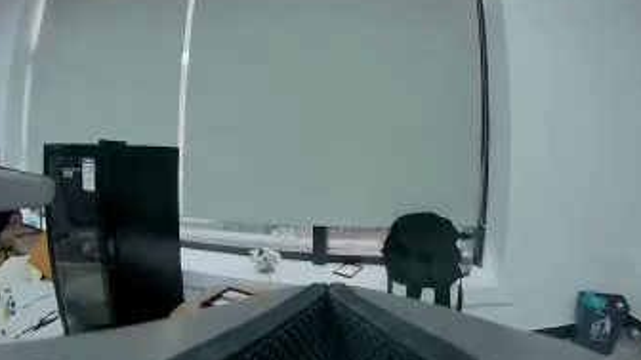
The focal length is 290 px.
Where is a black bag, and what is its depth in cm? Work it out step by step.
Location: (420, 252)
Edge pixels: (385, 246), (459, 264)
Apparent span = √((459 - 385)² + (264 - 246)²) = 76 px
Physical span ≈ 36.9 cm
Distance from the camera = focal length · physical span / apparent span = 290 · 36.9 / 76 = 140.8 cm
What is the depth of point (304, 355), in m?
0.089
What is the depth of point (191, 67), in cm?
158.6
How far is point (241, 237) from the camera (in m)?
1.731
